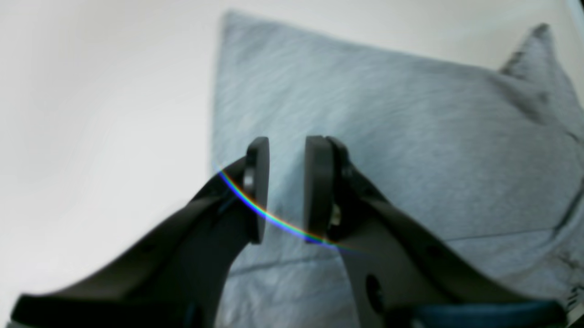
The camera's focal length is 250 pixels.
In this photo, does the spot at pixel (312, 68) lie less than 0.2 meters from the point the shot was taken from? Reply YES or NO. NO.
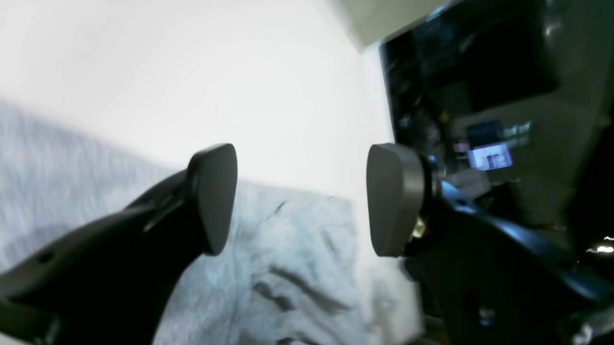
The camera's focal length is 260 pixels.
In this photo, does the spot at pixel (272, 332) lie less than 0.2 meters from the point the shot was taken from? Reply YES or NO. NO.
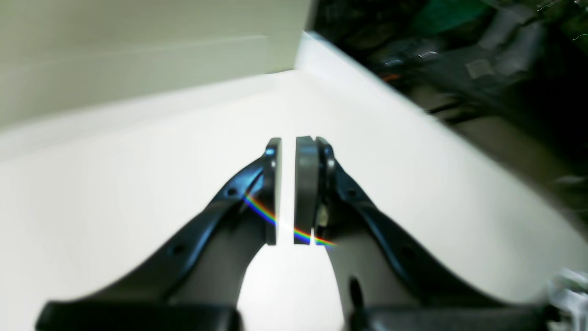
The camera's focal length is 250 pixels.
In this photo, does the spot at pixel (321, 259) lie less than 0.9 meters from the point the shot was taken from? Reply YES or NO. YES.
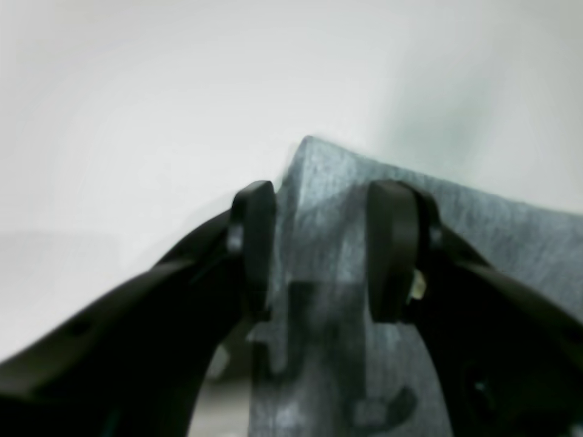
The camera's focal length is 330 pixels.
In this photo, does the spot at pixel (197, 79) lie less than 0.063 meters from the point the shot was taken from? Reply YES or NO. NO.
